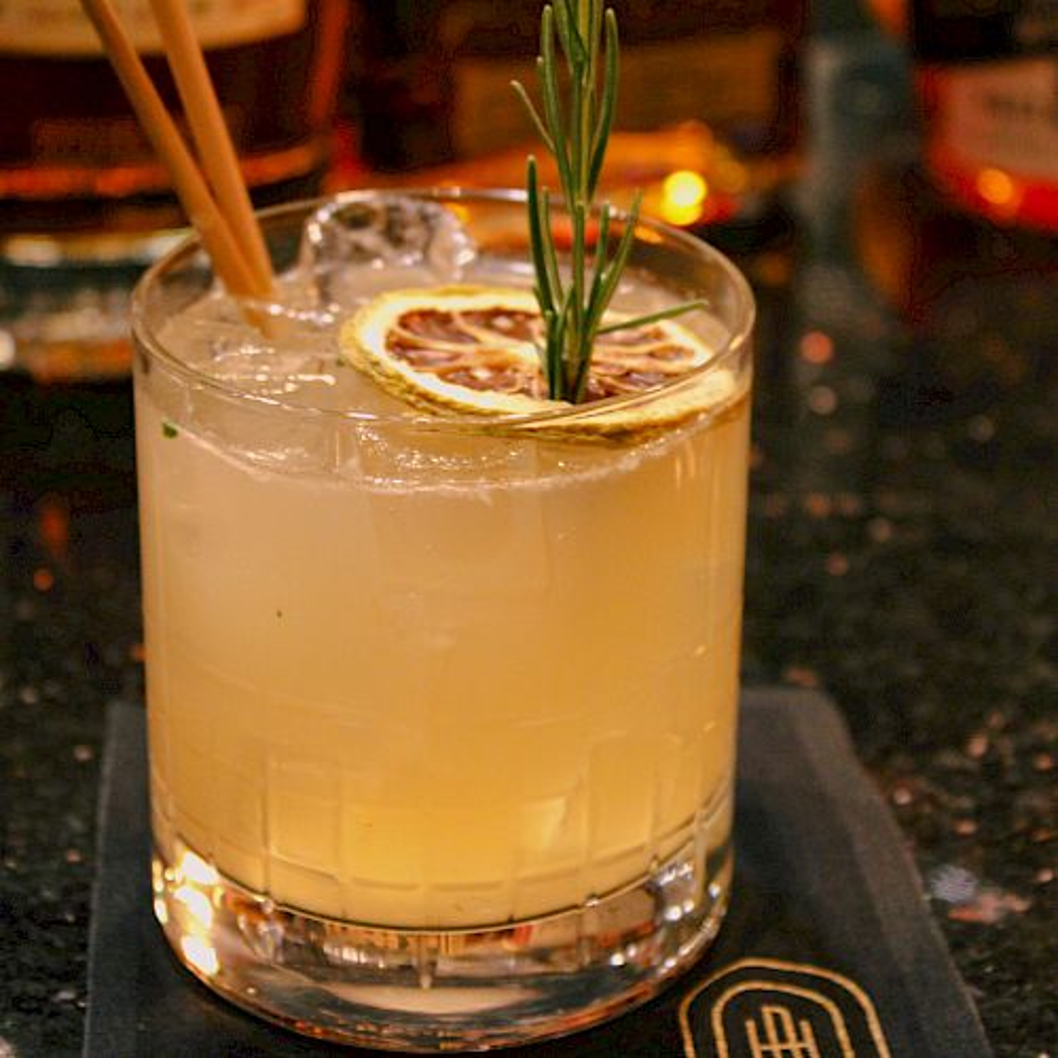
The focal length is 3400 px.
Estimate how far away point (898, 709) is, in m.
0.563
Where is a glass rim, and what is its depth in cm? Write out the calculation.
Location: (447, 415)
Endpoints: (130, 314), (752, 326)
Size in the image = sqrt((752 - 130)^2 + (326 - 314)^2) = 622 px
Physical size: about 8.4 cm
Depth = focal length * physical size / size in the image = 3400 * 8.4 / 622 = 45.9 cm
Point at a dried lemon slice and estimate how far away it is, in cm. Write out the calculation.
Location: (506, 358)
Endpoints: (341, 333), (731, 388)
Size in the image = sqrt((731 - 341)^2 + (388 - 333)^2) = 394 px
Physical size: about 5.3 cm
Depth = focal length * physical size / size in the image = 3400 * 5.3 / 394 = 45.7 cm
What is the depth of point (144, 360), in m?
0.455
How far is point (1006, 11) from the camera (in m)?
0.744
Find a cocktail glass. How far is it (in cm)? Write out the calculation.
Location: (432, 648)
Endpoints: (388, 197), (477, 1042)
Size in the image = sqrt((477 - 388)^2 + (1042 - 197)^2) = 850 px
Physical size: about 11.4 cm
Depth = focal length * physical size / size in the image = 3400 * 11.4 / 850 = 45.6 cm
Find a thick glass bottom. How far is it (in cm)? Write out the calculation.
Location: (443, 963)
Endpoints: (185, 963), (701, 951)
Size in the image = sqrt((701 - 185)^2 + (963 - 951)^2) = 516 px
Physical size: about 7.1 cm
Depth = focal length * physical size / size in the image = 3400 * 7.1 / 516 = 46.8 cm
